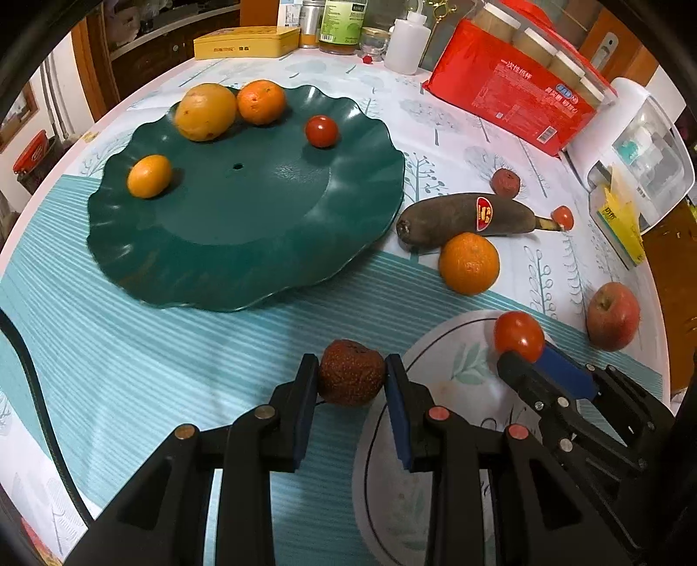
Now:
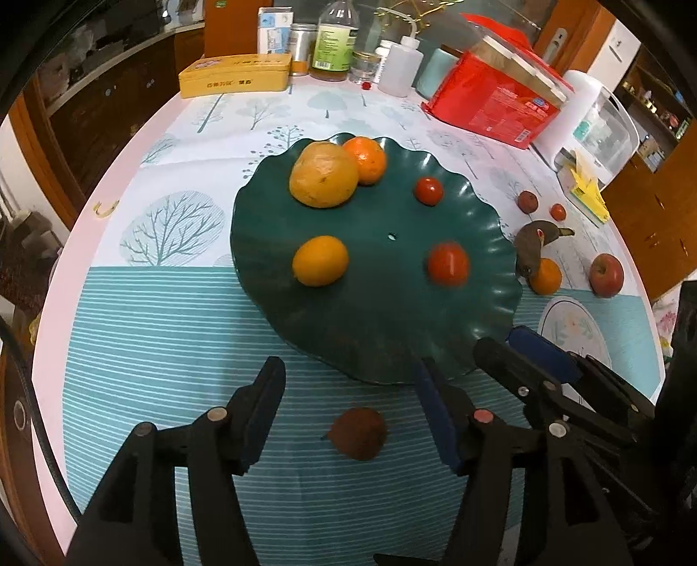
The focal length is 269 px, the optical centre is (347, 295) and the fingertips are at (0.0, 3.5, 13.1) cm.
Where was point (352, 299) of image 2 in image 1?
[162, 215]
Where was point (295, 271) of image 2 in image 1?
[128, 182]
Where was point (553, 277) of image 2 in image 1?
[480, 264]
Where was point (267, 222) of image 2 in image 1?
[146, 147]
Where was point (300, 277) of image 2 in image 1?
[129, 188]
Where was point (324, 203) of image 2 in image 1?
[192, 135]
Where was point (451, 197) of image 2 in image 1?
[358, 143]
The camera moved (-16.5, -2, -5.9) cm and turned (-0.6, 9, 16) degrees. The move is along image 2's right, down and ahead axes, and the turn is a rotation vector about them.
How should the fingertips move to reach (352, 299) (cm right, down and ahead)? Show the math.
Same point in image 1: (162, 215)
Lens distortion: too large to triangulate
Depth by eye: about 18.3 cm
Right of the camera = (x - centre x) * depth / focal length = (352 - 347) * 18.3 / 269 = 0.3 cm
Down from the camera = (y - centre y) * depth / focal length = (299 - 295) * 18.3 / 269 = 0.3 cm
Offset = (right, down, depth) - fingertips = (0.3, 0.3, 18.3) - (0.0, 3.5, 13.1) = (0.3, -3.2, 5.2) cm
Would closing now pinch that exact spot? no
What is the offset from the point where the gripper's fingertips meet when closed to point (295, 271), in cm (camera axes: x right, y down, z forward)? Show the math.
Same point in image 1: (128, 182)
Lens distortion: too large to triangulate
Depth by eye: about 16.5 cm
Right of the camera = (x - centre x) * depth / focal length = (295 - 347) * 16.5 / 269 = -3.2 cm
Down from the camera = (y - centre y) * depth / focal length = (271 - 295) * 16.5 / 269 = -1.5 cm
Offset = (right, down, depth) - fingertips = (-3.2, -1.5, 16.5) - (0.0, 3.5, 13.1) = (-3.2, -5.0, 3.4) cm
Would closing now pinch that exact spot? no
